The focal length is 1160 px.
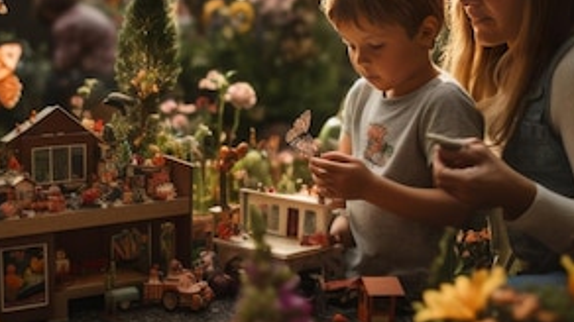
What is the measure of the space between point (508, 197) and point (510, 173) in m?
0.05

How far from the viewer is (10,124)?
7.25 m

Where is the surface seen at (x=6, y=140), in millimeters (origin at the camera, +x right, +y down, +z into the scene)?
(-755, -55, 3075)

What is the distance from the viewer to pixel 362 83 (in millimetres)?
3426

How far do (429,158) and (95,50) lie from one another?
4773 millimetres

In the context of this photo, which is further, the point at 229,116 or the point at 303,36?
the point at 303,36

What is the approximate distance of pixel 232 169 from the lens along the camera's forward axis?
4.08m

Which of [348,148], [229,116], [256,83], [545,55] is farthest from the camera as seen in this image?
[256,83]

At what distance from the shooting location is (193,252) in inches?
141

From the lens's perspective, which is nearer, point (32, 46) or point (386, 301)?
point (386, 301)

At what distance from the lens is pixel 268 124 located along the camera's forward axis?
26.9ft

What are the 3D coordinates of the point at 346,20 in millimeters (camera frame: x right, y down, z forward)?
(158, -371, 3054)

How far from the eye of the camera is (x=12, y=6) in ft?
30.4

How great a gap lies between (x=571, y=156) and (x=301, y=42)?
558 cm

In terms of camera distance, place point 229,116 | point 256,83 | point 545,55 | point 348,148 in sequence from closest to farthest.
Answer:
1. point 545,55
2. point 348,148
3. point 229,116
4. point 256,83

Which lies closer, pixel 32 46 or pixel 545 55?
pixel 545 55

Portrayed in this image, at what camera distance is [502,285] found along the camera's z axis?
8.06ft

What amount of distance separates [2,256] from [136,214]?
409 millimetres

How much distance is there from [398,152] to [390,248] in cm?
29

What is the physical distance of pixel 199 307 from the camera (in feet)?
10.5

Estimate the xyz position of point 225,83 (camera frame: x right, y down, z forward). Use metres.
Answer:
(-0.21, -0.27, 3.99)

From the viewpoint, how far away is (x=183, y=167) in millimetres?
3273

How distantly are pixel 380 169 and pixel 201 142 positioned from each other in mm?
1088
